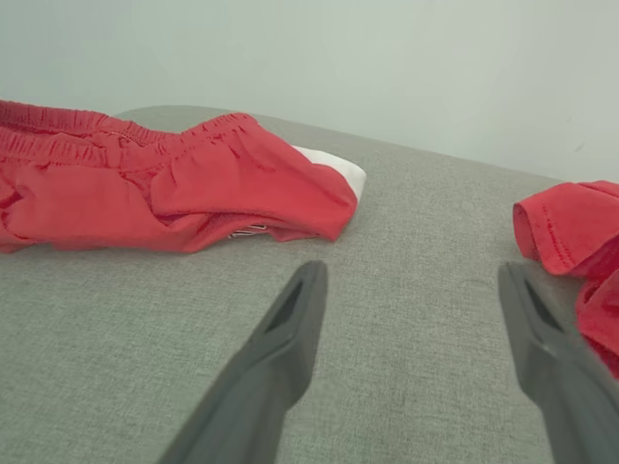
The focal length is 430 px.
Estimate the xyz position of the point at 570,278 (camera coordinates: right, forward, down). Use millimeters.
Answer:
(174, 258, 30)

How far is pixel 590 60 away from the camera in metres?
0.526

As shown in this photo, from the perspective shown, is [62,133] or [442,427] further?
[62,133]

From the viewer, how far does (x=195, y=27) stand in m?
0.646

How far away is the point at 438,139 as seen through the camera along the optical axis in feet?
2.073

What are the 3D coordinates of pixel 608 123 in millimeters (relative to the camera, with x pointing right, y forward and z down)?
(432, 556, -162)

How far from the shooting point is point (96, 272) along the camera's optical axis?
261mm

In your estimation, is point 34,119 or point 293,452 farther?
point 34,119

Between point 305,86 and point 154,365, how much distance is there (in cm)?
51.8

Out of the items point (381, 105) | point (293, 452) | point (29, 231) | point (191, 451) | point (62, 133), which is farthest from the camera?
point (381, 105)

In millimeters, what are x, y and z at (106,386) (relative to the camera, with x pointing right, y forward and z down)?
(-90, 205, 69)

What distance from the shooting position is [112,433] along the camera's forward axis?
18.8cm

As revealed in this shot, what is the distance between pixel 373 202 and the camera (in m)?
0.331

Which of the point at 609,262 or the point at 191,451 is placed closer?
the point at 191,451

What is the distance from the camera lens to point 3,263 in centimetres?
26.8

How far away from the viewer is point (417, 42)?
0.577 metres

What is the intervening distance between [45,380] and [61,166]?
132mm

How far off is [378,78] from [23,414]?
21.91 inches

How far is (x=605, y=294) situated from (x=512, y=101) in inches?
17.69

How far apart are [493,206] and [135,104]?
59.1 centimetres

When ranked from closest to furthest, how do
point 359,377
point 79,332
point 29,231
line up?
1. point 359,377
2. point 79,332
3. point 29,231

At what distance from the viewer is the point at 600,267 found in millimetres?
216

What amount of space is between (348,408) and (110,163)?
0.713 ft
